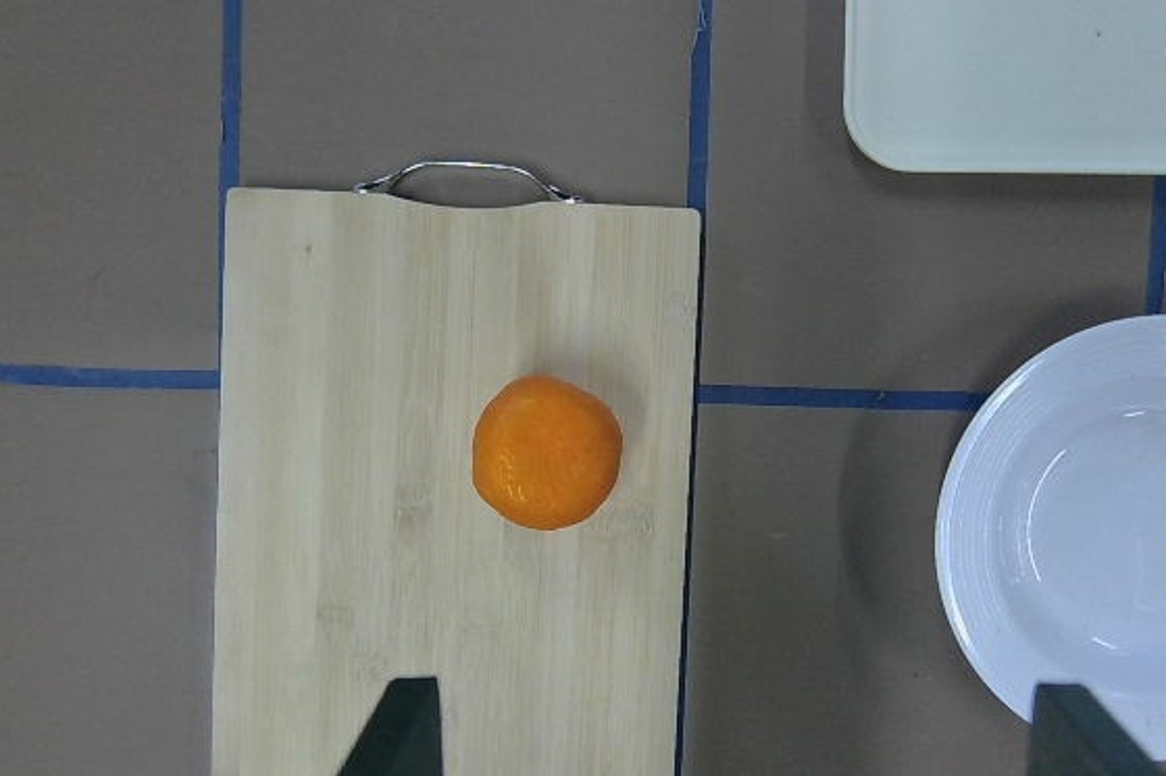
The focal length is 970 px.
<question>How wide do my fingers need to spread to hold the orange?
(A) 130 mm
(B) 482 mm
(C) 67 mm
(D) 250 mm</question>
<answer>C</answer>
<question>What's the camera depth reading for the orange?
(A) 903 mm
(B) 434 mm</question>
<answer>B</answer>
